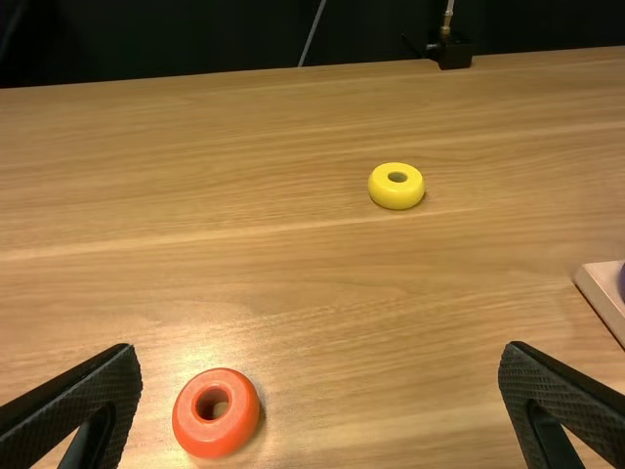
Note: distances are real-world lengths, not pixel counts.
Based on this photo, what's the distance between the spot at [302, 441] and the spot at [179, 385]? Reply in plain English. Just about 7.7cm.
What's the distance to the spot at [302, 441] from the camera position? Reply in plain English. Close to 19.4cm.
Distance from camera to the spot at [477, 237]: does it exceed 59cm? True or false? False.
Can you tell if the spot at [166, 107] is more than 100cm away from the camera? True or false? False.
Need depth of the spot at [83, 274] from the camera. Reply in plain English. Roughly 28.1cm from the viewpoint.
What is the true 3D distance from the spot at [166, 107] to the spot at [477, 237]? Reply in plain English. roughly 40.0cm
